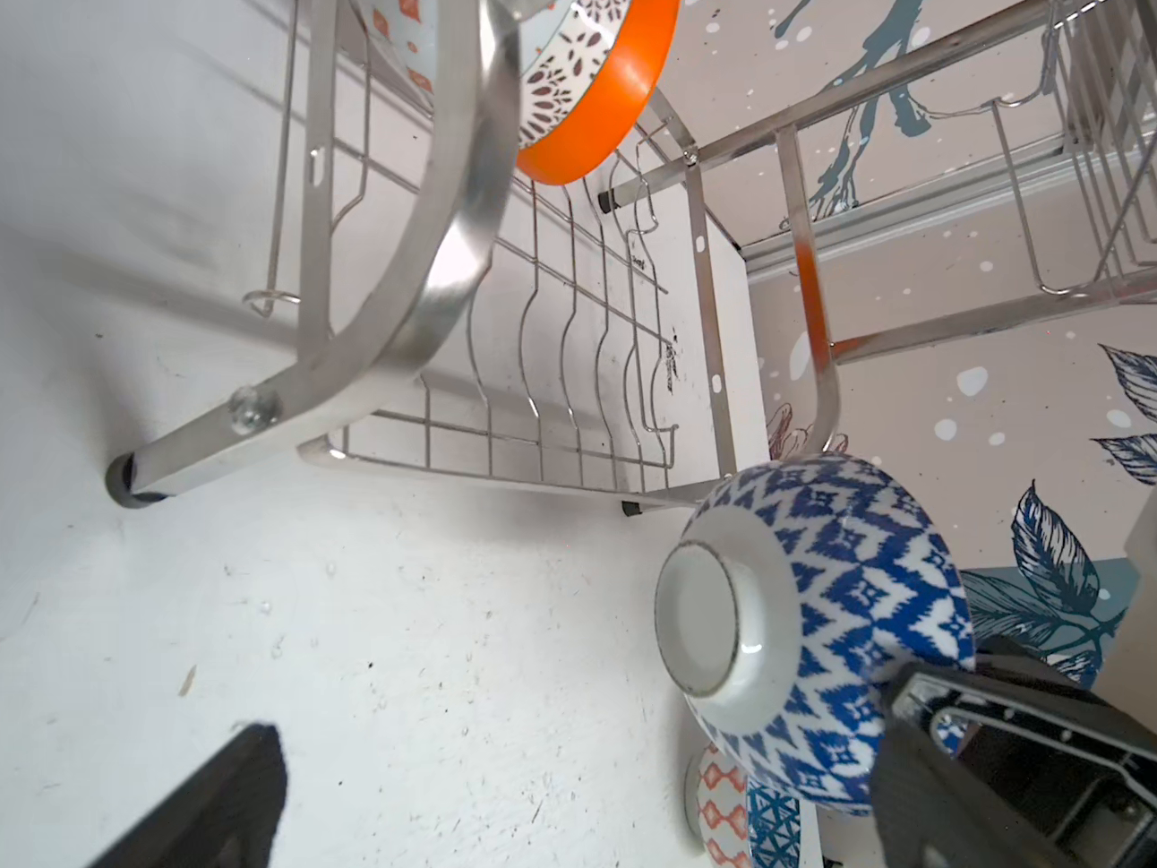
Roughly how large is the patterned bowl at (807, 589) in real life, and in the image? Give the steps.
Actual size ≈ 9.9 cm
Edges: (722, 748), (903, 488)
Size in the image = √((903 - 722)² + (748 - 488)²) = 317 px
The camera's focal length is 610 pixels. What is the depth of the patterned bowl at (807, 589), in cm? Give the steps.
Depth = focal length × actual size / size in the image = 610 × 9.9 / 317 = 19.1 cm
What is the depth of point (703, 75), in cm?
60.1
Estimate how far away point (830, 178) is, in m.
0.761
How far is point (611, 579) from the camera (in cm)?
39.9
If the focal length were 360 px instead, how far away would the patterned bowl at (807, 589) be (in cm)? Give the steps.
Depth = focal length × actual size / size in the image = 360 × 9.9 / 317 = 11.2 cm
